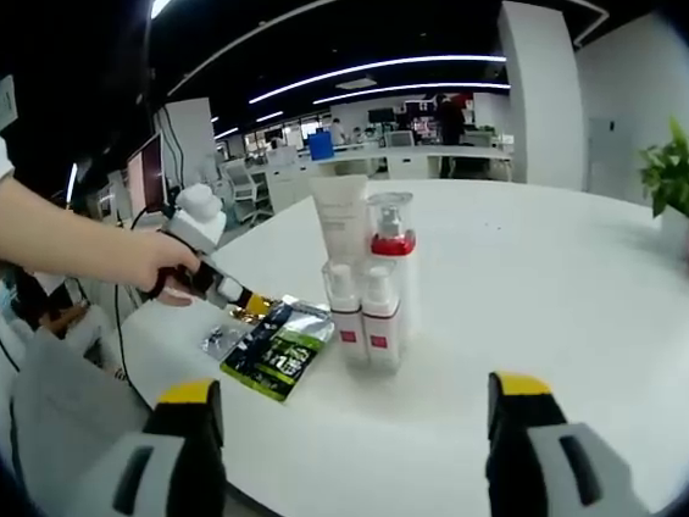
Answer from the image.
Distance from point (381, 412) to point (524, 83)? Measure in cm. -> 276.3 cm
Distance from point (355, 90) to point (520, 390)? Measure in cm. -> 603.4 cm
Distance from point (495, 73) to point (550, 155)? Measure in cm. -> 358.2 cm
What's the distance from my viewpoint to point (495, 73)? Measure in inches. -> 140.9 in
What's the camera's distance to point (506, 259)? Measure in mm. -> 392 mm
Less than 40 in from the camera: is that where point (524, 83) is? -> No
